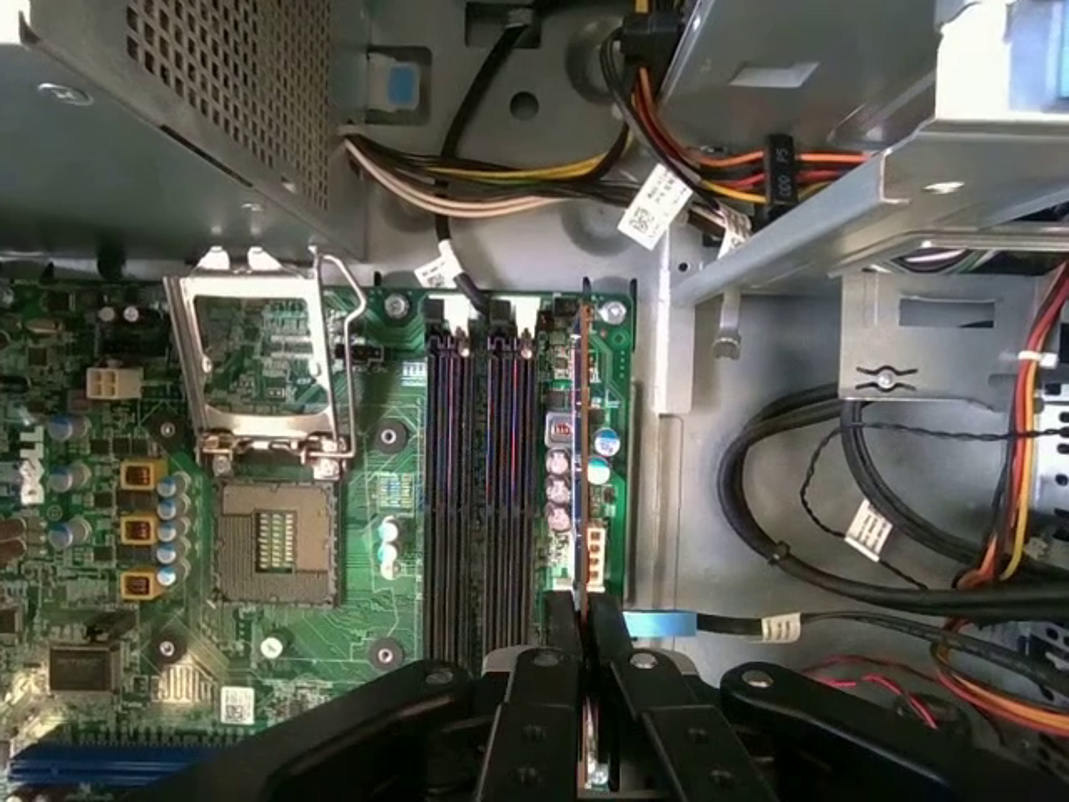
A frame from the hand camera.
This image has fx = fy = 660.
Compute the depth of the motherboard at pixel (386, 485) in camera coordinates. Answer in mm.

Around 223 millimetres

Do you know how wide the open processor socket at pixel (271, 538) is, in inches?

Around 1.6 inches

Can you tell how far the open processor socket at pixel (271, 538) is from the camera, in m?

Around 0.223 metres

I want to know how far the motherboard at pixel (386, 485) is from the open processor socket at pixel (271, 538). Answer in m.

Around 0.043 metres

